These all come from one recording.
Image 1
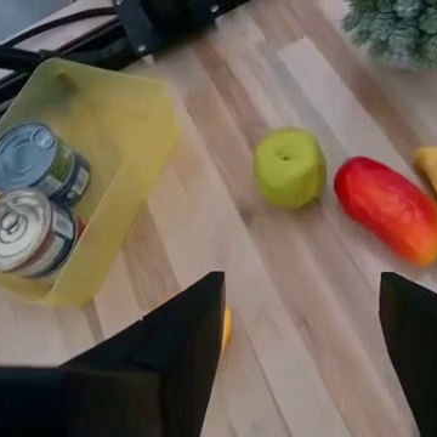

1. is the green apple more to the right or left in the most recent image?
right
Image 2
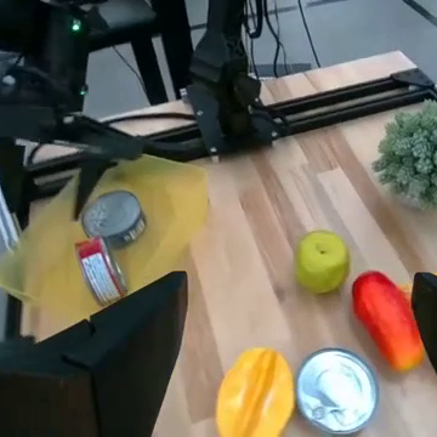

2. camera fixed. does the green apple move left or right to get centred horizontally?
left
